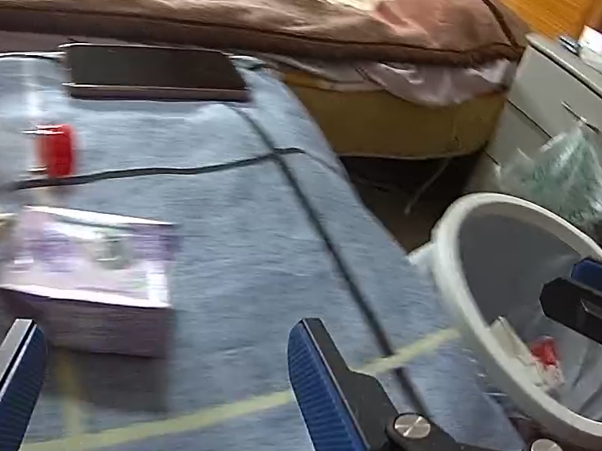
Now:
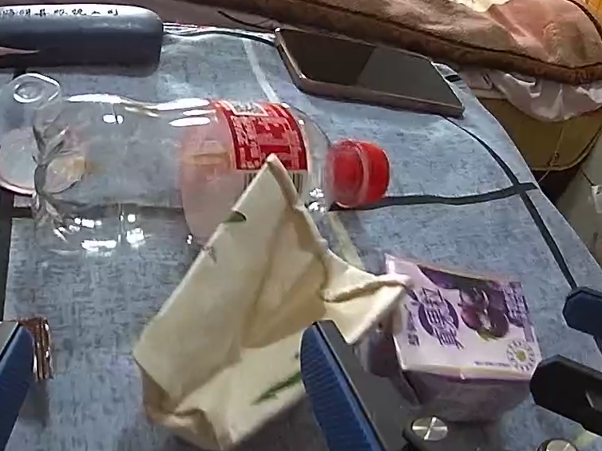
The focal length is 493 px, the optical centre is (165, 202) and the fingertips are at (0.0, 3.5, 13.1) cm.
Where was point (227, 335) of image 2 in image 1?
out of view
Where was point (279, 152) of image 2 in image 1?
out of view
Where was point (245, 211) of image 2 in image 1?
out of view
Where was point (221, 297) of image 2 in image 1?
out of view
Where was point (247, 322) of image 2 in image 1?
out of view
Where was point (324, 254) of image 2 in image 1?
out of view
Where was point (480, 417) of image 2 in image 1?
[134, 349]
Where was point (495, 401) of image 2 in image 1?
[122, 327]
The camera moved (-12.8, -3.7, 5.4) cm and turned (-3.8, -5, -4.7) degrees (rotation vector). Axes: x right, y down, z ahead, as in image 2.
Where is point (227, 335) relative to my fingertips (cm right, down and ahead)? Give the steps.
Match in image 1: out of view, so can't triangulate
Depth ~ 13.7 cm
Right of the camera = (x - centre x) * depth / focal length = (227 - 165) * 13.7 / 493 = 1.7 cm
Down from the camera = (y - centre y) * depth / focal length = (335 - 202) * 13.7 / 493 = 3.7 cm
Offset = (right, down, depth) - fingertips = (1.7, 3.7, 13.7) - (0.0, 3.5, 13.1) = (1.7, 0.2, 0.6) cm
Between the fingers? maybe
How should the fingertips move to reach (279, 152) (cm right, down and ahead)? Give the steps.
Match in image 1: out of view, so can't triangulate
Depth ~ 17.5 cm
Right of the camera ~ 4.2 cm
Down from the camera ~ -1.8 cm
Offset = (right, down, depth) - fingertips = (4.2, -1.8, 17.5) - (0.0, 3.5, 13.1) = (4.2, -5.3, 4.4) cm
Between the fingers? no
